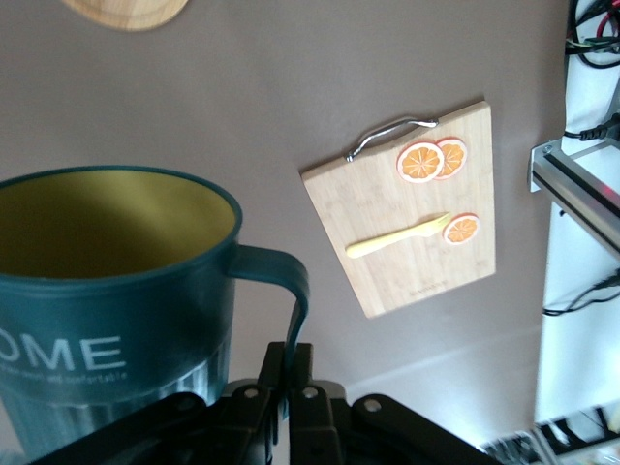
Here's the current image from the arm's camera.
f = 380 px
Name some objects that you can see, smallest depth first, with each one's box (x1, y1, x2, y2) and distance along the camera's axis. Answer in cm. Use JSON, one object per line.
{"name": "orange slice", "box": [397, 141, 444, 183], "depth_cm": 46.2}
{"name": "orange slice", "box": [435, 138, 468, 180], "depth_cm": 46.5}
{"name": "wooden cutting board", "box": [301, 102, 495, 318], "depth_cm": 49.4}
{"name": "yellow knife", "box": [346, 213, 451, 259], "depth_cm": 54.2}
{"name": "orange slice", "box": [443, 213, 480, 245], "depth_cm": 56.0}

